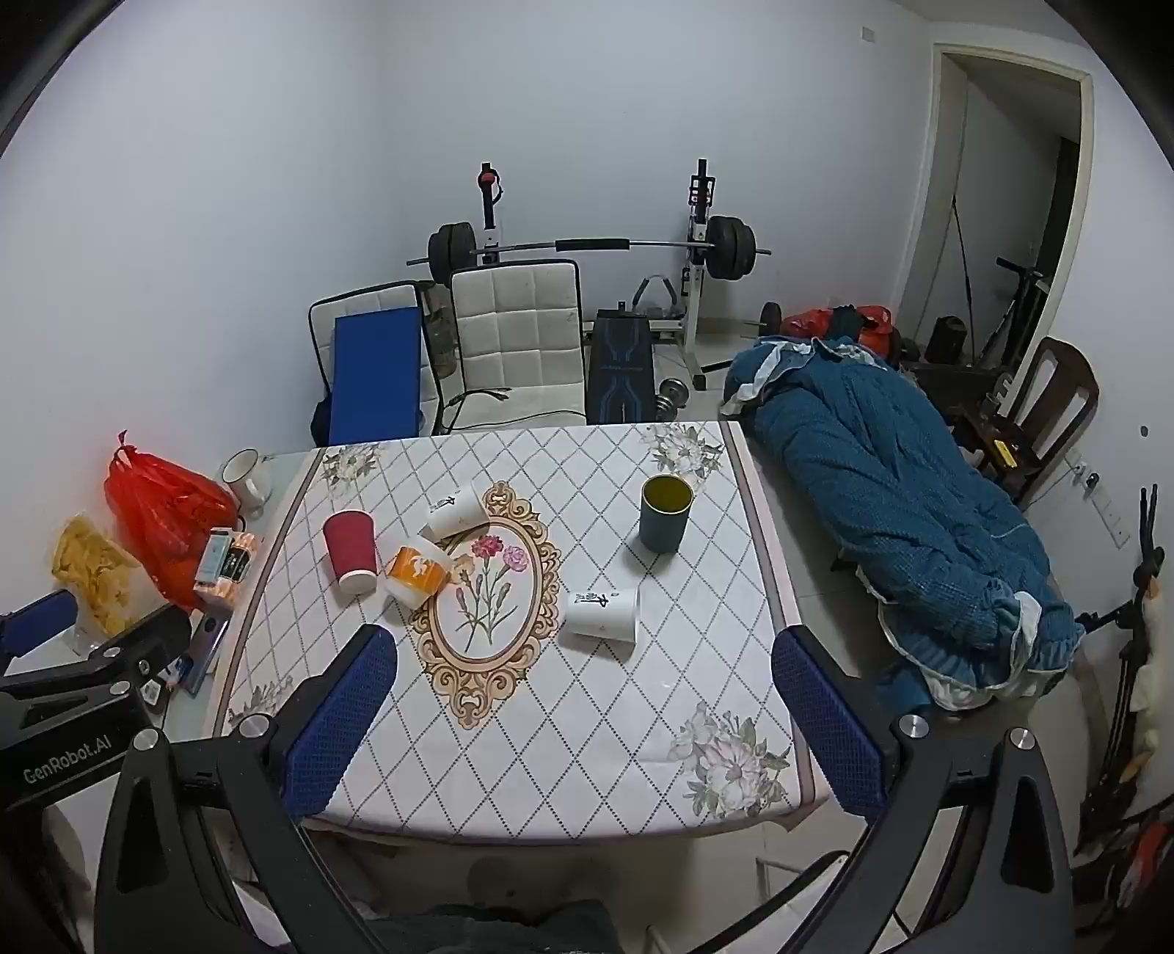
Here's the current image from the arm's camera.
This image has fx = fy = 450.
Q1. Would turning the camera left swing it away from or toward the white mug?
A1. toward

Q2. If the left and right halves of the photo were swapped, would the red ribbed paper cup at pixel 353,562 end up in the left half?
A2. no

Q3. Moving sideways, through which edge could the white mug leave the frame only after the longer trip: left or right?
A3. right

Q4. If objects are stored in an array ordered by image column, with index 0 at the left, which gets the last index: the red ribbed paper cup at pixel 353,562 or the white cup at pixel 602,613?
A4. the white cup

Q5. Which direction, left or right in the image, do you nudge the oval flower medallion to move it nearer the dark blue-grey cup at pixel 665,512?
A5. right

